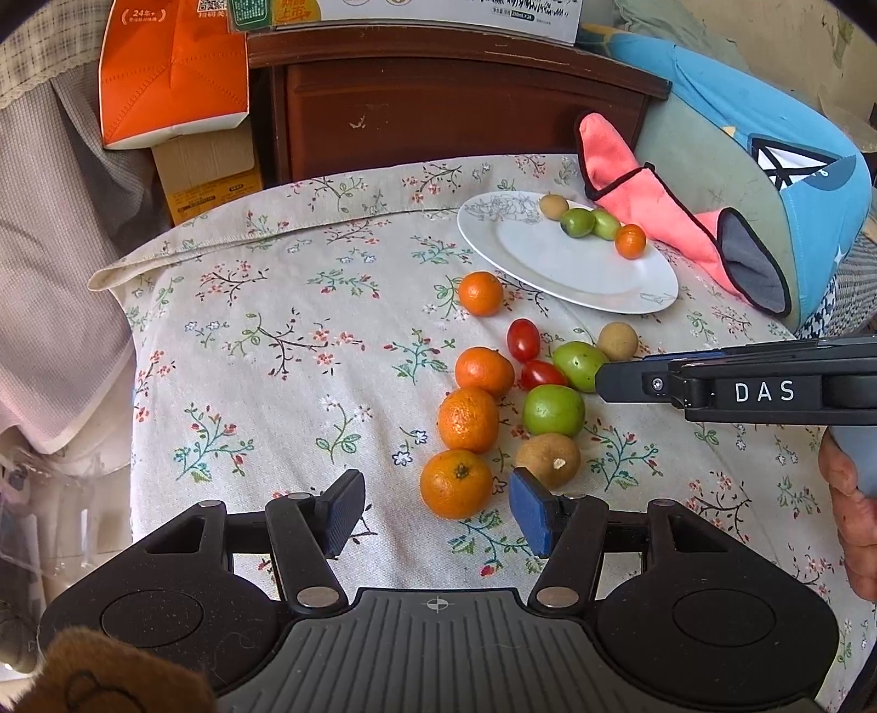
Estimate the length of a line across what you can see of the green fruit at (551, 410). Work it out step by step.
Real size ≈ 3.1 cm
Edges: (524, 409), (585, 412)
Size in pixels = √((585 - 524)² + (412 - 409)²) = 61 px
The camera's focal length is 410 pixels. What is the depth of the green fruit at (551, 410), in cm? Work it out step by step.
Depth = focal length × real size / size in pixels = 410 × 3.1 / 61 = 20.8 cm
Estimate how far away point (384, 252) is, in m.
0.308
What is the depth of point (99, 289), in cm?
25.3
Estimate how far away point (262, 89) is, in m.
0.312
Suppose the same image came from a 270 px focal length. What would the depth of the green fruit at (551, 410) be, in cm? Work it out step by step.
Depth = focal length × real size / size in pixels = 270 × 3.1 / 61 = 13.7 cm
